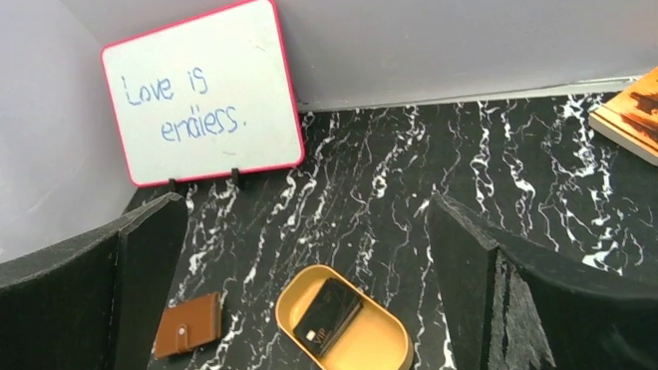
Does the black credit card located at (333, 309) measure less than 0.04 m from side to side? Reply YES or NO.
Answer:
NO
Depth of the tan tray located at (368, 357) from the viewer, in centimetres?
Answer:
It's roughly 53.7 cm from the lens.
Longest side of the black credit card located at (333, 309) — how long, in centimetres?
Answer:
Looks like 9.4 cm.
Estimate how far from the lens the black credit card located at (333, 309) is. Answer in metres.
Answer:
About 0.574 m.
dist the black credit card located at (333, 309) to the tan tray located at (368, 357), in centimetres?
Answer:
7.4 cm
